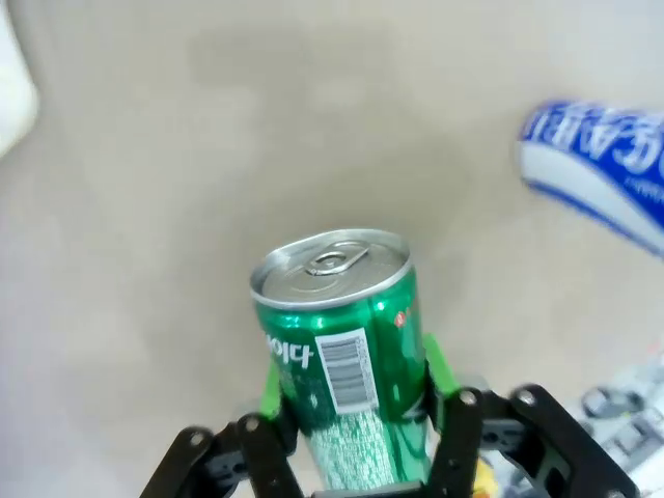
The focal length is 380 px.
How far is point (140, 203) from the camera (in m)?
0.149
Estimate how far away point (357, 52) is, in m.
0.136
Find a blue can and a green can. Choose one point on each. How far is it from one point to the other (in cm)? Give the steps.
Blue can: pixel (591, 156), depth ≈ 11.1 cm
Green can: pixel (335, 293), depth ≈ 9.8 cm
Difference across the image ≈ 10.4 cm
Depth difference = 11.1 − 9.8 = 1.3 cm
Straight-line distance = √(difference across the image² + depth difference²) = √(10.4² + 1.3²) = 10.5 cm
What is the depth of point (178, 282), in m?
0.168
